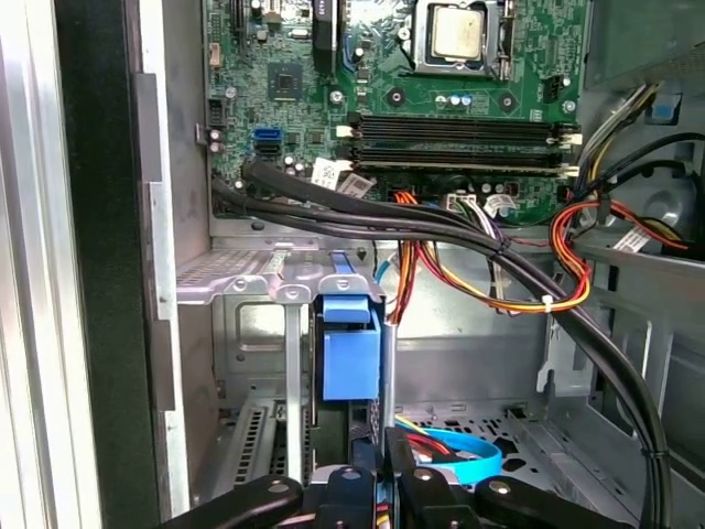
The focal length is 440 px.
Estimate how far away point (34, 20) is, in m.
0.118
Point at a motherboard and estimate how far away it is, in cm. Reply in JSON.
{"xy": [436, 99], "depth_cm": 28.2}
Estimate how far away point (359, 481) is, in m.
0.108
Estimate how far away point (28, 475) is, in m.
0.135
